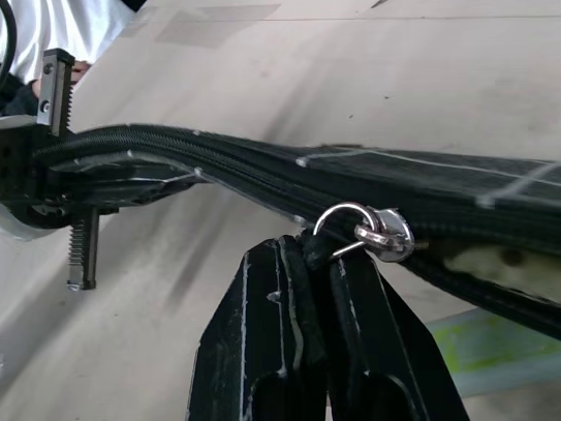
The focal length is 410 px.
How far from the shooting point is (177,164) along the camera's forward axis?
0.401ft

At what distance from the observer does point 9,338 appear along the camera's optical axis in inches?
12.89

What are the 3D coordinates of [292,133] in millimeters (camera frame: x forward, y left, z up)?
(259, -8, 48)

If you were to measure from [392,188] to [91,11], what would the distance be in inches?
39.05

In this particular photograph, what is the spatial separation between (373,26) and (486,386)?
226 millimetres

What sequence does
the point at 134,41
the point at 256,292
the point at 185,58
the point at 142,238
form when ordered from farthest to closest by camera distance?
1. the point at 134,41
2. the point at 185,58
3. the point at 142,238
4. the point at 256,292

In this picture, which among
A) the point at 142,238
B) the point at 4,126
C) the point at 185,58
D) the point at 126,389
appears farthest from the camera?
the point at 185,58

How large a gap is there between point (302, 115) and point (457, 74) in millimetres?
92

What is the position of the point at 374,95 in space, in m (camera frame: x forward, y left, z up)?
(0.238, -0.054, 0.067)

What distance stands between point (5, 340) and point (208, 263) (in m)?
0.22

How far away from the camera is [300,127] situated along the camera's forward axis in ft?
0.85

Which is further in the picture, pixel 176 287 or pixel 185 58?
pixel 185 58

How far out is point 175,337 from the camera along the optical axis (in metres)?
0.23

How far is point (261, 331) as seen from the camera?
0.06 meters

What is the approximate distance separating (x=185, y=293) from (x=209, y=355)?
0.609 ft

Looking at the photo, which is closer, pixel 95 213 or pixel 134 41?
pixel 95 213

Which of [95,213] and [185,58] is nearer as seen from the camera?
[95,213]

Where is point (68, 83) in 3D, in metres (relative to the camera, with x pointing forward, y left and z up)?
(0.196, 0.106, 0.064)

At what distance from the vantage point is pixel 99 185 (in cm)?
19.5

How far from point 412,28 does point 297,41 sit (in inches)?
3.66

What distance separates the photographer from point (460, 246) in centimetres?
8.2

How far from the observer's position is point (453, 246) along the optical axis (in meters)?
0.08

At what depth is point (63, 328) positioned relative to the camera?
29.2 centimetres
